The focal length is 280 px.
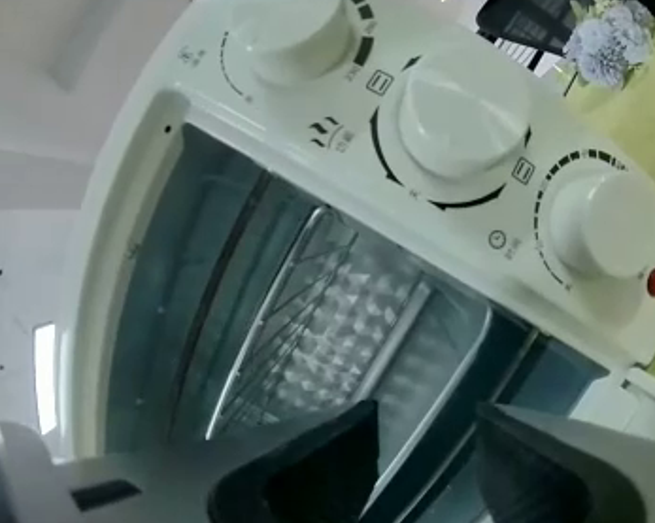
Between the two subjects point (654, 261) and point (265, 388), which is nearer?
point (654, 261)

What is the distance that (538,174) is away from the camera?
0.241 feet

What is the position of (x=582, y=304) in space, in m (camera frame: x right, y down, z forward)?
(0.089, 0.016, 0.074)

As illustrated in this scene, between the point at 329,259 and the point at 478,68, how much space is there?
0.294 metres

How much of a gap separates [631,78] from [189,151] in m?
0.446

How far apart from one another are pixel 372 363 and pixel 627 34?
1.716 ft

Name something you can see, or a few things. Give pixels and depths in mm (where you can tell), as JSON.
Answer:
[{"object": "dimpled baking tray", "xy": [365, 327], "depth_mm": 350}, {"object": "wire rack", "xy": [280, 340]}]

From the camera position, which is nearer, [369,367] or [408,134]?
[408,134]

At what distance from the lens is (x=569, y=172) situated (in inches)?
2.78

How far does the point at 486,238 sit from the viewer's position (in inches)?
3.14

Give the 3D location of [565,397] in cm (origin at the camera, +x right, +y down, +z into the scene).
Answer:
(11.5, 7.2, 10.1)

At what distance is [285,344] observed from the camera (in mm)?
369

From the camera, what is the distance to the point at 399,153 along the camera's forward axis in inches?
3.25

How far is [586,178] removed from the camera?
0.067 meters

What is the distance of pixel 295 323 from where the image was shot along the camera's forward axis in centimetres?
36.3

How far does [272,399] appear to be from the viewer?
384 millimetres

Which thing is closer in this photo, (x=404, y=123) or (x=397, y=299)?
(x=404, y=123)

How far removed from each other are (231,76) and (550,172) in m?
0.114
